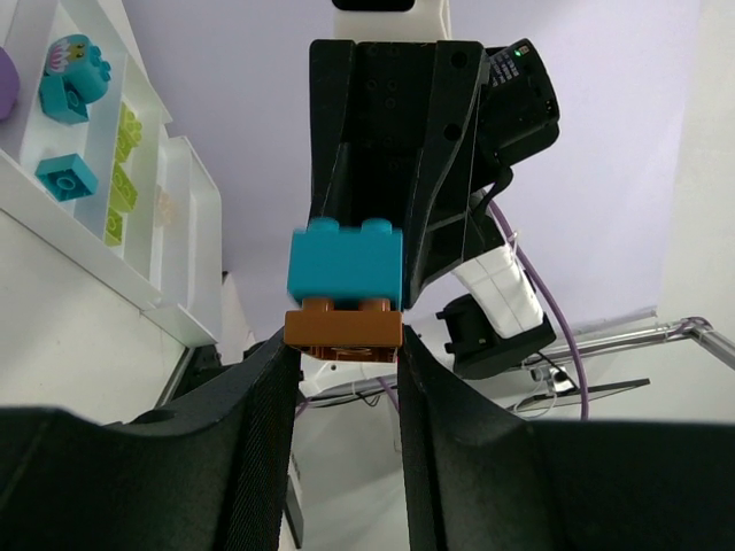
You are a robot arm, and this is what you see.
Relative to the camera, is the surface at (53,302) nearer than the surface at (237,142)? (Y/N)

Y.

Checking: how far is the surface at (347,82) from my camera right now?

About 19.6 cm.

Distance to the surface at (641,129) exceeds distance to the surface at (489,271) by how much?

by 34.7 cm

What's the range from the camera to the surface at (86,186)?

Its depth is about 38.0 cm.

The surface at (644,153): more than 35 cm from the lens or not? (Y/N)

Y.

